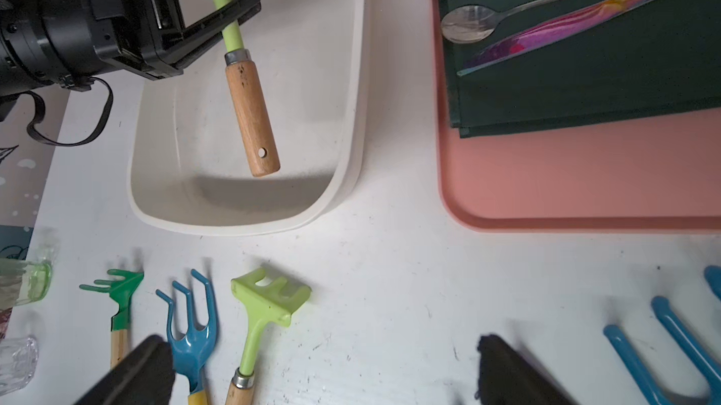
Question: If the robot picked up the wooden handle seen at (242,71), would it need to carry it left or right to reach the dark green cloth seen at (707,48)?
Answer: right

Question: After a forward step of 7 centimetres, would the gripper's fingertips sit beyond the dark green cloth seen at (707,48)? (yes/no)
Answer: no

